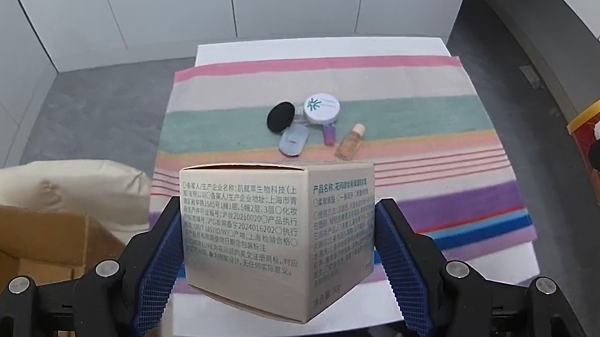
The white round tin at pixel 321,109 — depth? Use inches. About 20.2 inches
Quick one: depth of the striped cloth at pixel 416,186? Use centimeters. About 46.3 centimeters
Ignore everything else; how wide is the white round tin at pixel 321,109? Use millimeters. About 57 millimeters
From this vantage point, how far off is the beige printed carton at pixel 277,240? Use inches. About 3.2 inches
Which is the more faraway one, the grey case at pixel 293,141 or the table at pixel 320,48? The table
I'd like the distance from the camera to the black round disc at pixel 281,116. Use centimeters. About 52.0 centimeters
